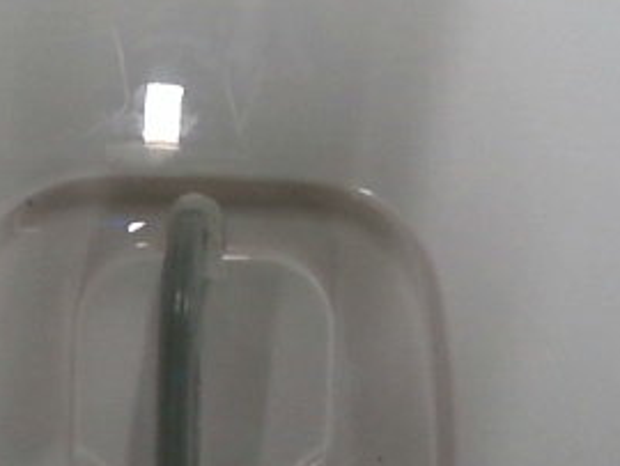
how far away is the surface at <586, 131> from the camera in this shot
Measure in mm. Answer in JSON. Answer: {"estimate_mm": 201}
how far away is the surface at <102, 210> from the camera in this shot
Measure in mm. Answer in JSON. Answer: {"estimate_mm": 187}
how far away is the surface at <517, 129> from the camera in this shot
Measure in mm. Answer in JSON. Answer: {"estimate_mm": 200}
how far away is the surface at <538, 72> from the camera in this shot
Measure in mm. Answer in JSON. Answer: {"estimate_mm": 199}
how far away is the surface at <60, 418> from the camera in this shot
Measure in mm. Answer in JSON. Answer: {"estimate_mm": 186}
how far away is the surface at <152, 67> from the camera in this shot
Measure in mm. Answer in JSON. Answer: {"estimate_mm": 184}
